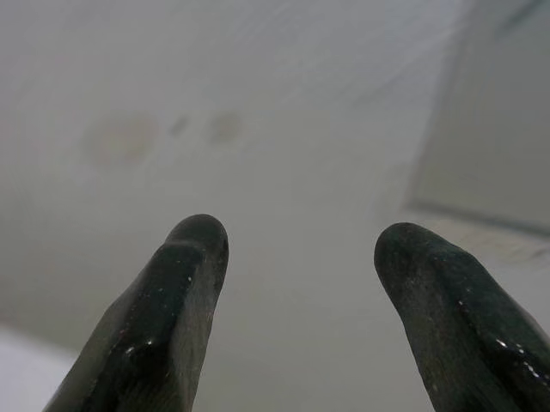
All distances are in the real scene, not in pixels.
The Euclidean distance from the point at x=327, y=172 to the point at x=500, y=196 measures 0.111 meters.
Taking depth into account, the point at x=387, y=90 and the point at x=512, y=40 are 0.067 meters apart.
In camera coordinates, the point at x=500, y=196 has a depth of 0.222 meters.
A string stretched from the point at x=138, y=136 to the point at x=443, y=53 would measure 0.229 meters.
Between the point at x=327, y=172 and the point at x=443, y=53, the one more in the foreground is the point at x=443, y=53.
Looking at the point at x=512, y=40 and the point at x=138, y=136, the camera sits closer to the point at x=512, y=40.
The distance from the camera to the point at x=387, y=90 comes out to 0.219 meters.
